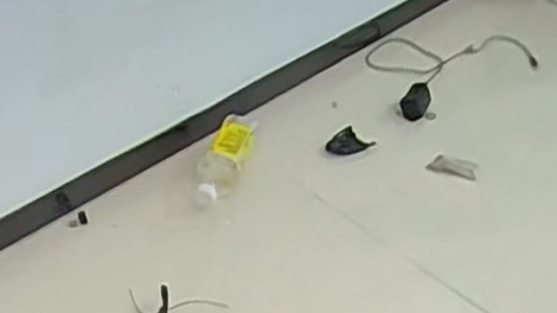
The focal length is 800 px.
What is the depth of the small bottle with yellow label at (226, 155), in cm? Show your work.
Edge pixels: (247, 120), (197, 204)
Real span: about 14.8 cm
Apparent span = sqrt((247 - 197)^2 + (204 - 120)^2) = 98 px
Depth = focal length * real span / apparent span = 800 * 14.8 / 98 = 120.8 cm
